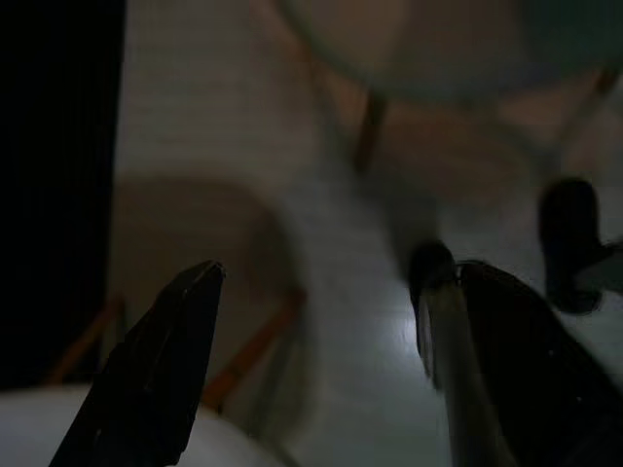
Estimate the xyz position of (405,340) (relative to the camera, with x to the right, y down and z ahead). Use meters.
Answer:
(0.135, 0.165, 0.603)

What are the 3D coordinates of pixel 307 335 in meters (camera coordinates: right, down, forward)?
(-0.015, 0.166, 0.633)

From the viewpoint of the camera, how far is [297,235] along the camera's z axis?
624mm

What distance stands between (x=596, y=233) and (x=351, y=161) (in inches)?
13.45

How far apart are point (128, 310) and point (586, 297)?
71.3cm

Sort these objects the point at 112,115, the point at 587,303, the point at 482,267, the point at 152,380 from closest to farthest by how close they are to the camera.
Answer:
1. the point at 152,380
2. the point at 482,267
3. the point at 587,303
4. the point at 112,115

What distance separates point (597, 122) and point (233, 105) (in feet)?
1.72

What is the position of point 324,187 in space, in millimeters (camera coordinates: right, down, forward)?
(12, -68, 609)

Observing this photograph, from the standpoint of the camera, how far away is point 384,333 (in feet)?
2.00

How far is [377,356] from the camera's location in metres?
0.61

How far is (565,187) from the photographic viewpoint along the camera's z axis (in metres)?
0.54

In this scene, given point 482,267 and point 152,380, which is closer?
point 152,380

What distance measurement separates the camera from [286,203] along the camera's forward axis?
0.63m

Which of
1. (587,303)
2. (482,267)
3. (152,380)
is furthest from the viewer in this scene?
(587,303)

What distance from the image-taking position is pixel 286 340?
639 mm

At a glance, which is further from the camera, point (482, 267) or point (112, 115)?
point (112, 115)

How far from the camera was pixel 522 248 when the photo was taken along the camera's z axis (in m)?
0.56

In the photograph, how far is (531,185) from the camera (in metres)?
0.55

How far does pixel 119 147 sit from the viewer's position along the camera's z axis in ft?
2.28

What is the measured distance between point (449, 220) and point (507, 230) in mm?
81

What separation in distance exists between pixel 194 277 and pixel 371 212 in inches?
20.54

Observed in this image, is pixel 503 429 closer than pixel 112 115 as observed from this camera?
Yes

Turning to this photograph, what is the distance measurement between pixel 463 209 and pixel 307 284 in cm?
26.0
